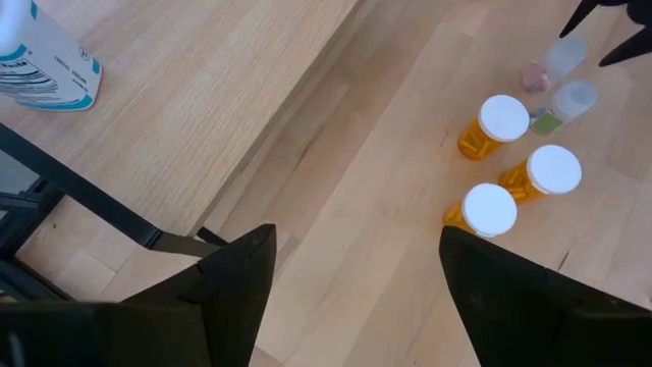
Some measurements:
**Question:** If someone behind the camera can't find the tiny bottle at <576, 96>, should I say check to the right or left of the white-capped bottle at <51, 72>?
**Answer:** Right.

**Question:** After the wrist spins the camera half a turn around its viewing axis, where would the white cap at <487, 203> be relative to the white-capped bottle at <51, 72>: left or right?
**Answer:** Left.

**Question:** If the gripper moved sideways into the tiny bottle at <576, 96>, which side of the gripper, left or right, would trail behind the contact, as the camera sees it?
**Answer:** Left.

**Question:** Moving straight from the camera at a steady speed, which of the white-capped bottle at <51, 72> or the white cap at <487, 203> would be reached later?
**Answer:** The white cap.

